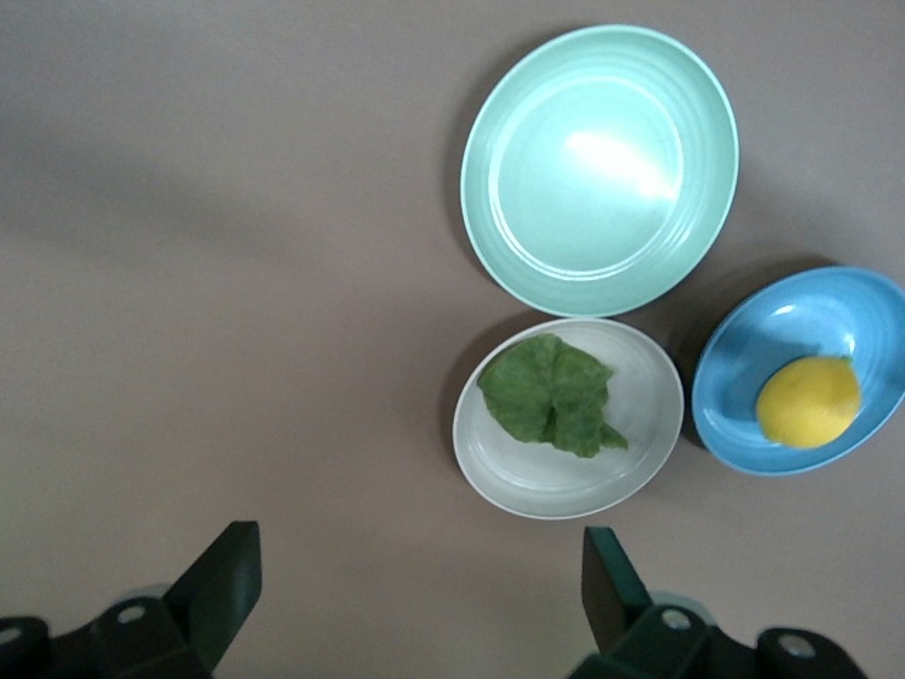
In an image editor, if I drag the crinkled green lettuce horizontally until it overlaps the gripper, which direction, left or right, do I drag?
left

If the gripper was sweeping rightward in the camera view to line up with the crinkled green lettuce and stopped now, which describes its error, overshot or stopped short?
stopped short

